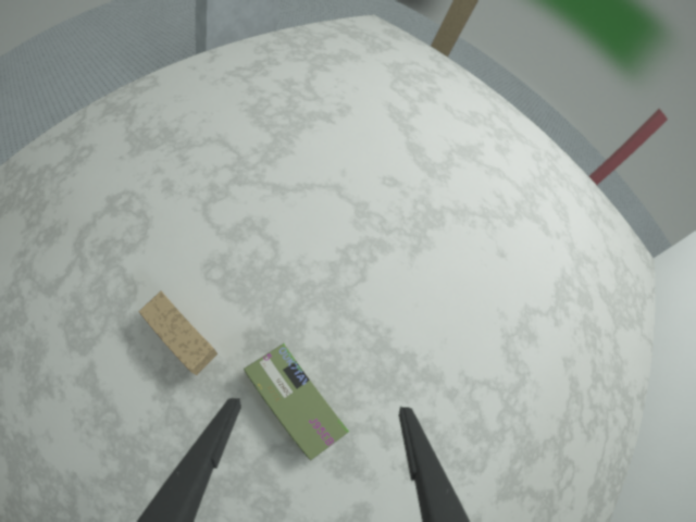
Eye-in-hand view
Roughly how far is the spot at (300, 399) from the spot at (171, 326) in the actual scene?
12.5 cm.

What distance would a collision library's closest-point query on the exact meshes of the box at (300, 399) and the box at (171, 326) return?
2.9 cm.

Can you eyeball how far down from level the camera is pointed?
59°.

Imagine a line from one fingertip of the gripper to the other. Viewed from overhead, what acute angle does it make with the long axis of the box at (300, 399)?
51°.

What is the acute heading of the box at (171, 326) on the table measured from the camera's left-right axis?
38°.

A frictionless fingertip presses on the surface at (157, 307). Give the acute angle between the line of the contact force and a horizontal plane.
90°.

